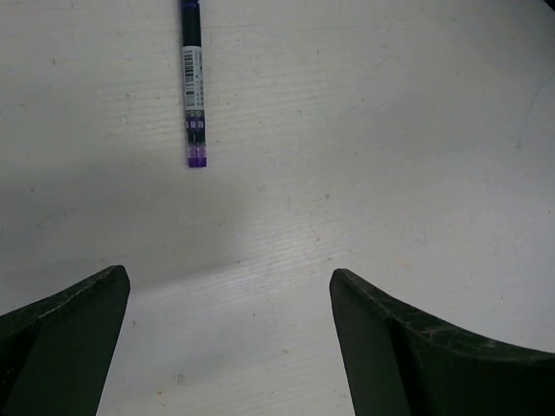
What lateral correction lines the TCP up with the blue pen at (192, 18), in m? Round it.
0.02 meters to the left
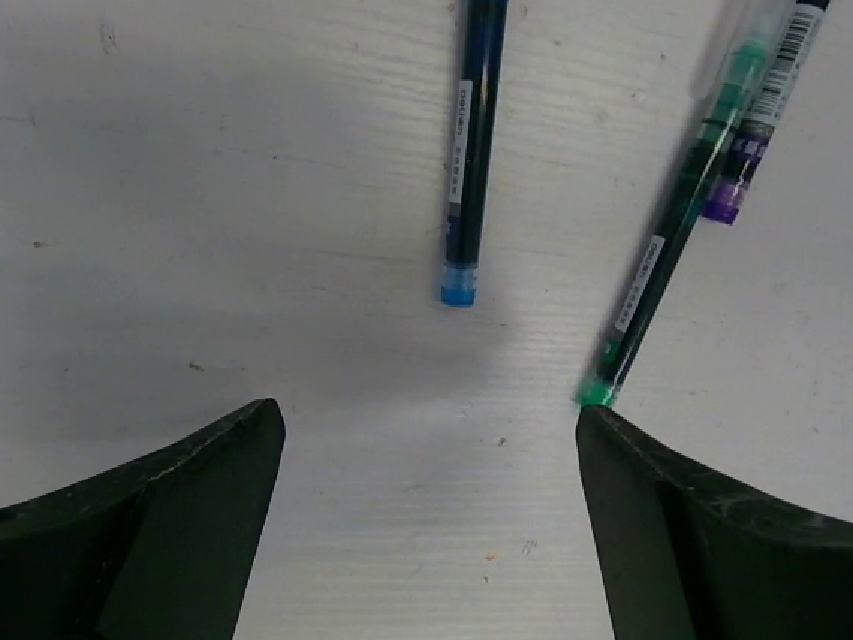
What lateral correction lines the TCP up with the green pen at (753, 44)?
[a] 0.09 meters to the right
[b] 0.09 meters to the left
a
